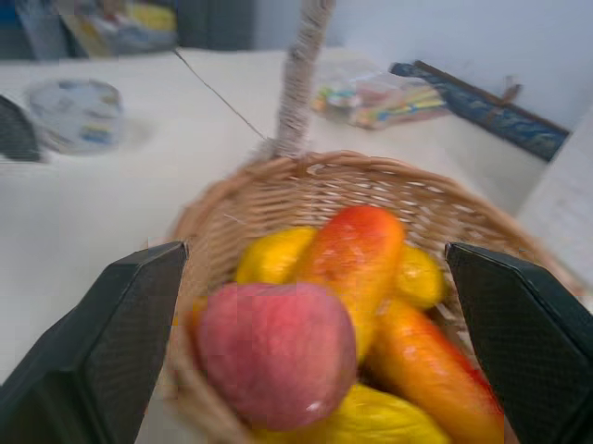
Prompt: Please compare the spot at [543, 117] and the spot at [136, 43] and say which is nearer to the camera.
Response: The spot at [543, 117].

Prompt: Estimate how far from the lens the spot at [264, 297] is.
Response: ~14.3 centimetres.

Prompt: how far away is the spot at [142, 272] from the spot at [264, 297]
Response: ~7.6 centimetres.

